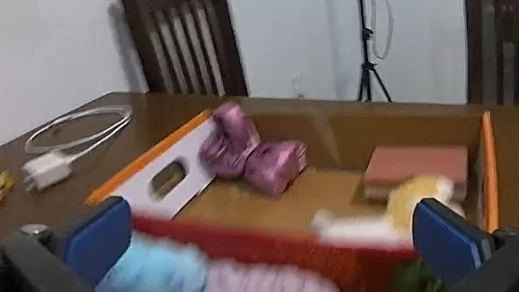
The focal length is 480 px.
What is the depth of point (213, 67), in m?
1.292
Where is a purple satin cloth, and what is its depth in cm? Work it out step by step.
Position in the image: (234, 153)
Edges: (214, 132), (293, 179)
Span in the image = sqrt((293 - 214)^2 + (179 - 132)^2) = 92 px
Actual span ≈ 10.6 cm
Depth = focal length * actual span / span in the image = 480 * 10.6 / 92 = 55.3 cm
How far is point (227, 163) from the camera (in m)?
0.533
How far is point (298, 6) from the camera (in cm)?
187.0
